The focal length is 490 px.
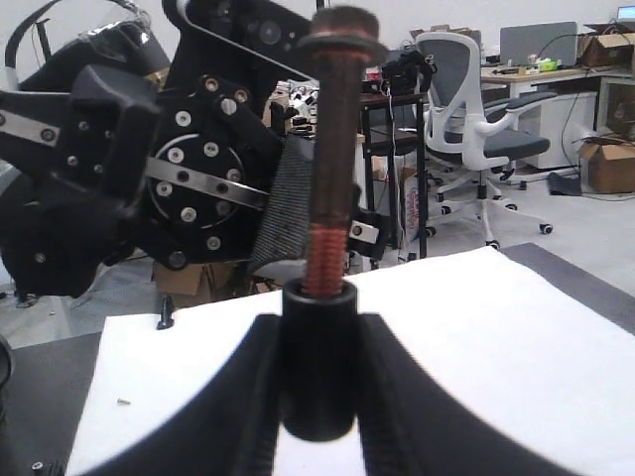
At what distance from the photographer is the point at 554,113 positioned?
3.229m

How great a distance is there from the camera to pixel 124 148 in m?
0.161

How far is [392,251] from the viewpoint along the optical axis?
244.6 cm

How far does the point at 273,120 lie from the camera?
6.098ft

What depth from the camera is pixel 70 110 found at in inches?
6.54

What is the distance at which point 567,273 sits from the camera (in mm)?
697

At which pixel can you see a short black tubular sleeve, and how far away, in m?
(317,362), 0.105 m

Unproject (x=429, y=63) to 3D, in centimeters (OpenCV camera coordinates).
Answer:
(44.9, -61.4, 197.5)

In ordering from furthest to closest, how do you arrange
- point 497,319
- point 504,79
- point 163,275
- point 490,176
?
point 504,79
point 490,176
point 163,275
point 497,319

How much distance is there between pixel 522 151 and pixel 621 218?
73.0 cm

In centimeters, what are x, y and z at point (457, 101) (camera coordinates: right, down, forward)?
(65.4, -53.4, 228.6)

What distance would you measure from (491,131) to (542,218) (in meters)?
0.746

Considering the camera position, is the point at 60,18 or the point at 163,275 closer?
the point at 163,275

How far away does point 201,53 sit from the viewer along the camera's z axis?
0.206 metres

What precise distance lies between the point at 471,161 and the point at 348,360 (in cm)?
233.7

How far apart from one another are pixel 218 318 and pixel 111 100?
1.800 feet

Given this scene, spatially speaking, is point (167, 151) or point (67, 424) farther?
point (67, 424)

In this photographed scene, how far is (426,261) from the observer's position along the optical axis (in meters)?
0.771
